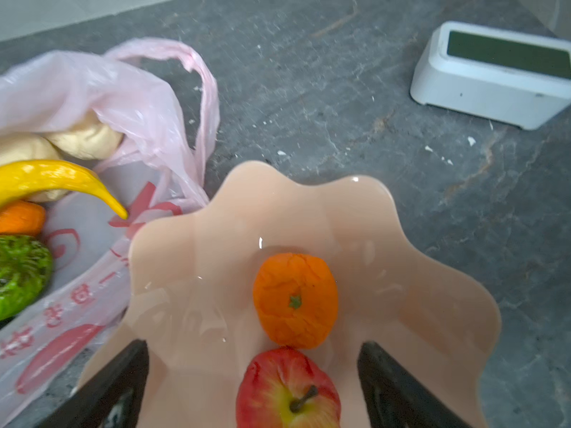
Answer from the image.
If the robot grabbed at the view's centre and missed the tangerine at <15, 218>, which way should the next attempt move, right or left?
left
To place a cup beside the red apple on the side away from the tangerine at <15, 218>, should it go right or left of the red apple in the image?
right
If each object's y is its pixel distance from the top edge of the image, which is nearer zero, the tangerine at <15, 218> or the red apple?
the tangerine
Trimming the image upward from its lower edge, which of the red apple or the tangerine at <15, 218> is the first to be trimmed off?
the red apple
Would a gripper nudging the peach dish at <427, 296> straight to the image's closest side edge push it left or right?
right
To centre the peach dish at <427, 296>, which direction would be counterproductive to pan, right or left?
left
